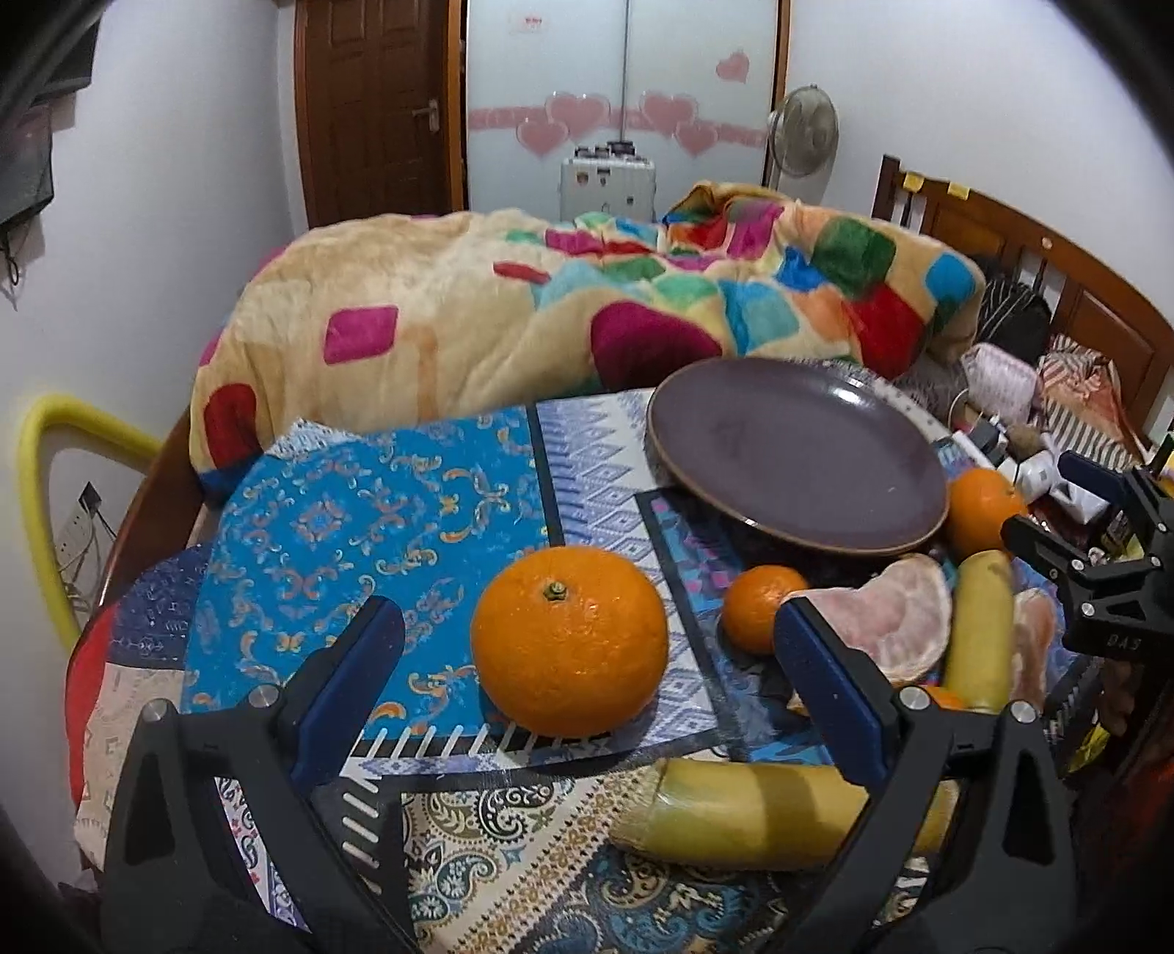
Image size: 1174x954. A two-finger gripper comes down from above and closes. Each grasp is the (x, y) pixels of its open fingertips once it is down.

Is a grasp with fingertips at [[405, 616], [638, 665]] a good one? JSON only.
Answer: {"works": false, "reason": "finger_hits_object"}

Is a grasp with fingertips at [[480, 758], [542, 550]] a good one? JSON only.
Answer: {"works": true}

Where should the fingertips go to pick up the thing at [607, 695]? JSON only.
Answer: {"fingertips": [[448, 656], [691, 641]]}

